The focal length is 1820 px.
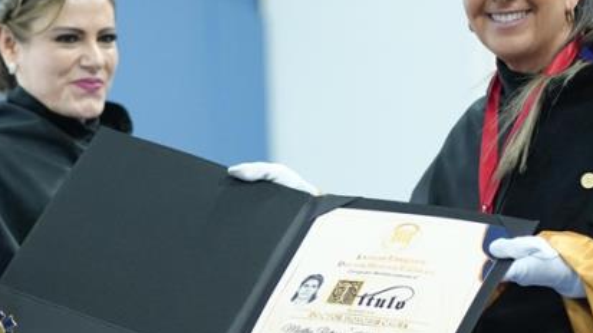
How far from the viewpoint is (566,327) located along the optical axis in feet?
11.2

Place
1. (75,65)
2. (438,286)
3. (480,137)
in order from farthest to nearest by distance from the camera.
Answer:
(75,65) → (480,137) → (438,286)

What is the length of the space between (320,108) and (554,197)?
18.3 ft

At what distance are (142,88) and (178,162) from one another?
4066 mm

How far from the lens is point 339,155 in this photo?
353 inches

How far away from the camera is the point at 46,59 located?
4412 mm

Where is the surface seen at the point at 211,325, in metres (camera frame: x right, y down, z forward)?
(-0.15, 0.28, 3.20)

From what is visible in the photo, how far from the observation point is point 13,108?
444cm

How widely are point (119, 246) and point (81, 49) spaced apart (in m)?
1.16

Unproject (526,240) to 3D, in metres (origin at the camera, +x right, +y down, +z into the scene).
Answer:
(0.40, 0.13, 3.18)

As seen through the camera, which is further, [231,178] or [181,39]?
[181,39]

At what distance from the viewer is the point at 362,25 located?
9021 millimetres

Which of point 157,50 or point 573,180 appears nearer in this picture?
point 573,180

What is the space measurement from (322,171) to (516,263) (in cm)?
578

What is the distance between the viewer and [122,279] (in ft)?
10.8

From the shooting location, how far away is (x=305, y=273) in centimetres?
324

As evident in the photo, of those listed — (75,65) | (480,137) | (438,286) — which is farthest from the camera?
(75,65)

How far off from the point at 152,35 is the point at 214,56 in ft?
2.44

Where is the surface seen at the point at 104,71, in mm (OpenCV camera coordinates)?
(-474, -236, 4468)

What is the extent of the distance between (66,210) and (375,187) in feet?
18.3

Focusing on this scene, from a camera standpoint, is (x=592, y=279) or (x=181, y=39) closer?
(x=592, y=279)

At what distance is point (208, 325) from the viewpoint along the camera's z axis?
3201 millimetres

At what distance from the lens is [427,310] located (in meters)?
3.10
